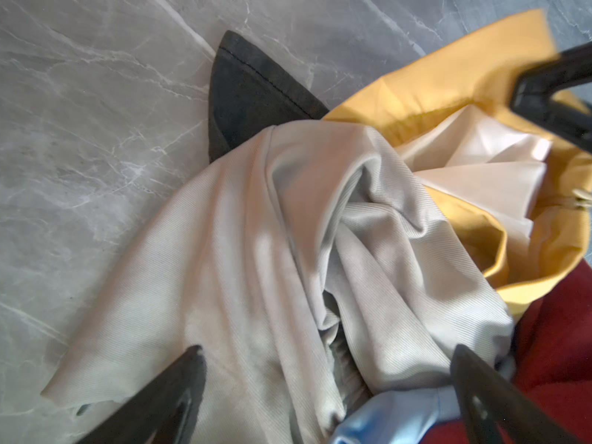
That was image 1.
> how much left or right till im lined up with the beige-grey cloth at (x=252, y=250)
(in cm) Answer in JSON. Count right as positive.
{"right_cm": -4.1}
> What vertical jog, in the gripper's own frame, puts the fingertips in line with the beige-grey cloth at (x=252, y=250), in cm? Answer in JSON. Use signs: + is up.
{"up_cm": 1.2}
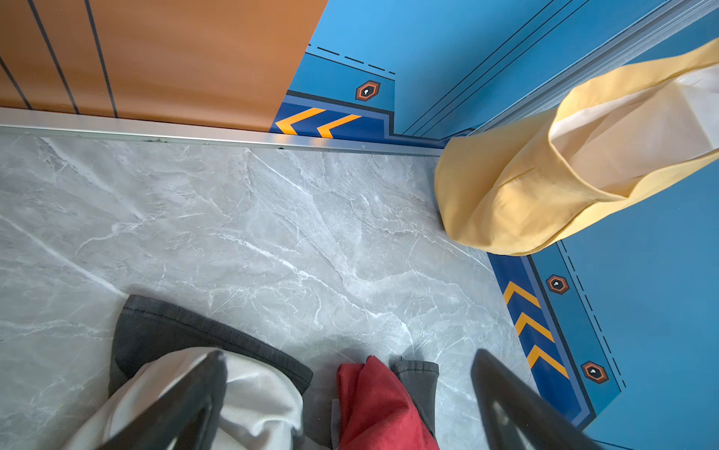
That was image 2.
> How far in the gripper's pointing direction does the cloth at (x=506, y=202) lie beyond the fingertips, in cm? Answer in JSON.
{"result_cm": 30.8}
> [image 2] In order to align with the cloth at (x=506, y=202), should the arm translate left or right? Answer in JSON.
{"result": "right"}
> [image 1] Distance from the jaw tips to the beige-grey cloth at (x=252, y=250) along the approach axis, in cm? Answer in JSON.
{"result_cm": 5.3}
